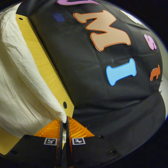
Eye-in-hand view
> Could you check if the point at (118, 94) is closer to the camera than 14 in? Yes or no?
no
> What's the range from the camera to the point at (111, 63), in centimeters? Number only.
45.4
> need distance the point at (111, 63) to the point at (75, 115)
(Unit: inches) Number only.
26.1
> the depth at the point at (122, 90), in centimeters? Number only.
58.0
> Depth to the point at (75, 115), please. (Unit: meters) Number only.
0.747
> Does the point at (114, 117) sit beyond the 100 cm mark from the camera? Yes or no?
no
